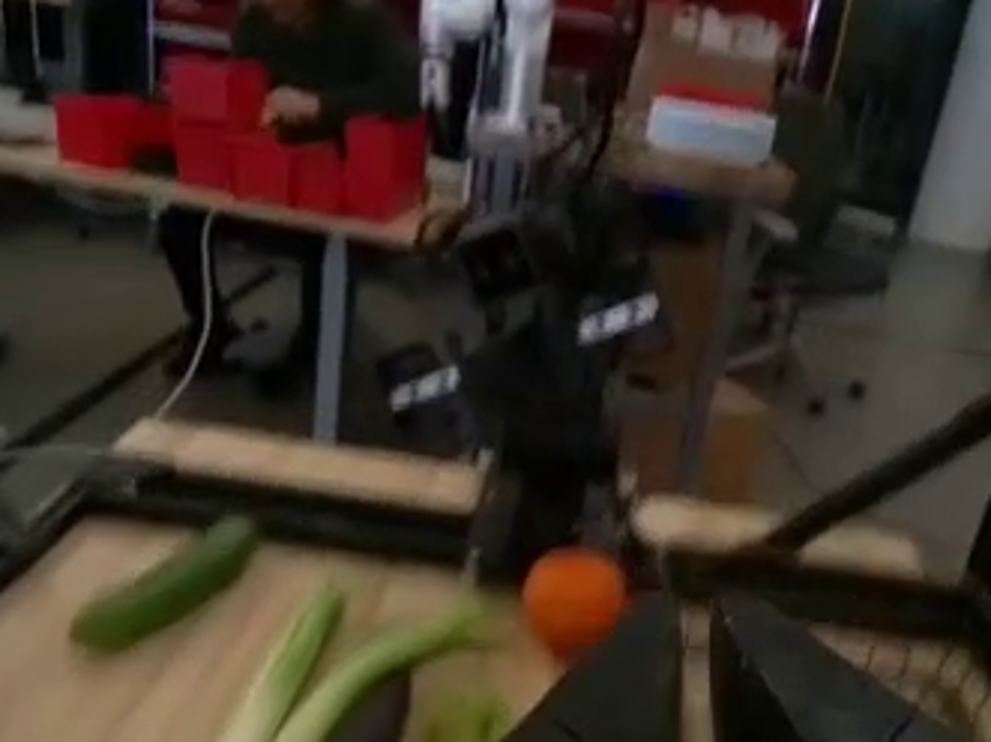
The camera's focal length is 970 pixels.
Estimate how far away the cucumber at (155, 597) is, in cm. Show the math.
Physical size: about 14.4 cm
Opposite edges: (82, 643), (255, 536)
Apparent size = sqrt((255 - 82)^2 + (643 - 536)^2) = 203 px
Distance = focal length * physical size / apparent size = 970 * 14.4 / 203 = 68.8 cm
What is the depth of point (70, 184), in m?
2.10
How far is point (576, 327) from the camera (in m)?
0.57
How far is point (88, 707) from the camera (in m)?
0.58
